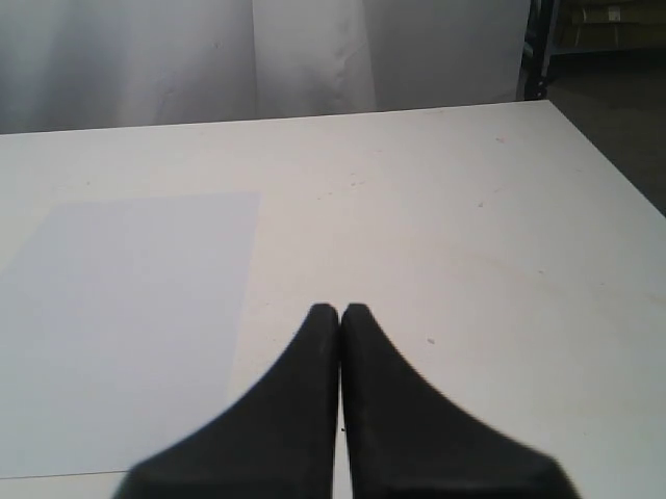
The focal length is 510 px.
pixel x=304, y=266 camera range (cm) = 41.8
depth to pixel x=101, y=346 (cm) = 35.8
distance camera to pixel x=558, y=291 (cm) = 38.2
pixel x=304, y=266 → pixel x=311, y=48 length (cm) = 38.3
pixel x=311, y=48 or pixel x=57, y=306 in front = pixel x=57, y=306
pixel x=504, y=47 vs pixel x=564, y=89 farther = pixel x=564, y=89
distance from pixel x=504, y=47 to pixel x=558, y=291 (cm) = 48.7
